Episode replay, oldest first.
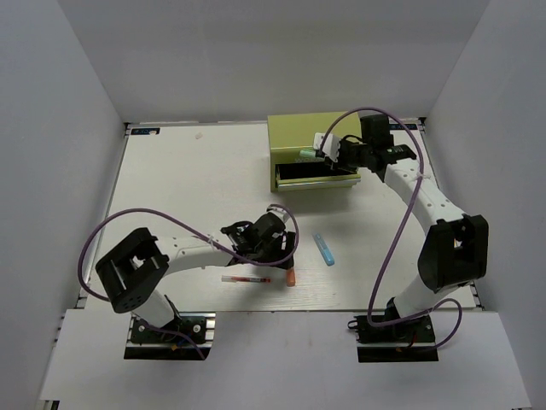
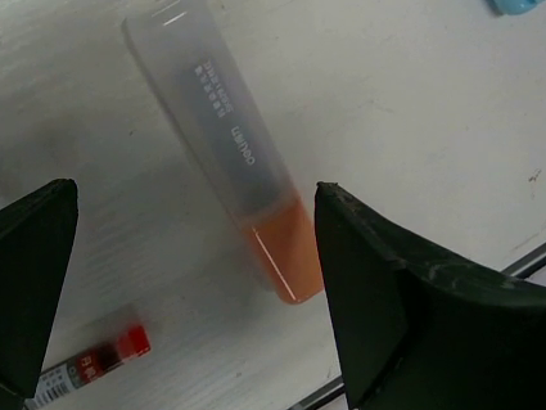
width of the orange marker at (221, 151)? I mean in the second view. It's about 25 mm across.
